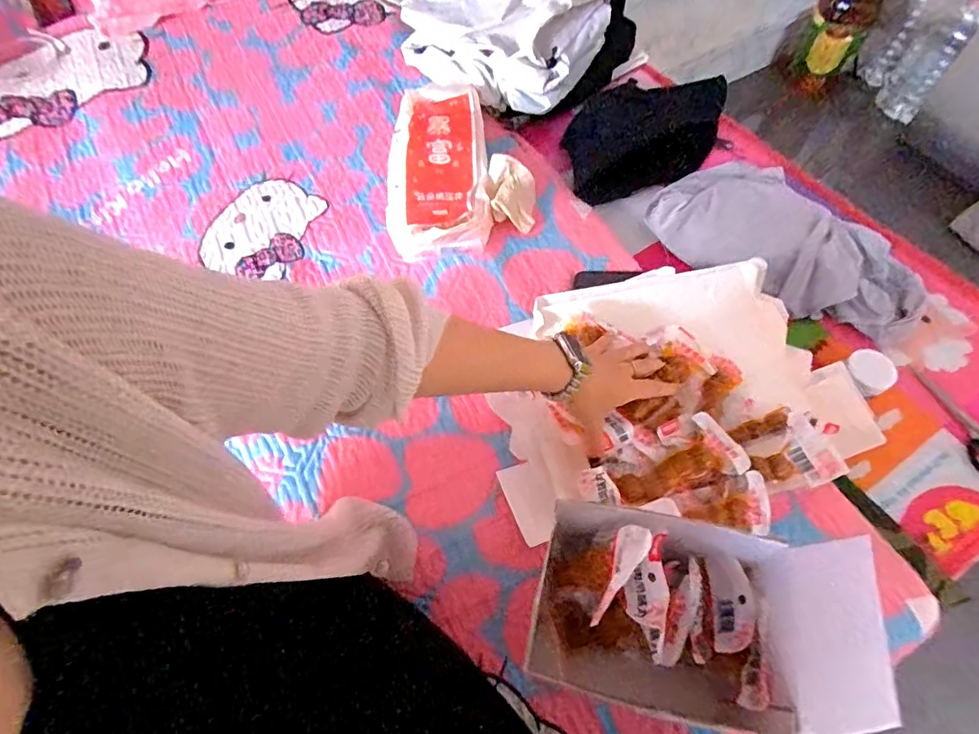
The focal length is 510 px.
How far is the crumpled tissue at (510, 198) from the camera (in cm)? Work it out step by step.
Endpoints: (504, 154), (501, 222)
True span: about 9.8 cm
Span in the image = sqrt((504 - 501)^2 + (222 - 154)^2) = 68 px
Depth = focal length * true span / span in the image = 510 * 9.8 / 68 = 73.5 cm
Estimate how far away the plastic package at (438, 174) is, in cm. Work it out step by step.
Endpoints: (426, 86), (441, 251)
True span: about 24.7 cm
Span in the image = sqrt((441 - 426)^2 + (251 - 86)^2) = 166 px
Depth = focal length * true span / span in the image = 510 * 24.7 / 166 = 75.9 cm
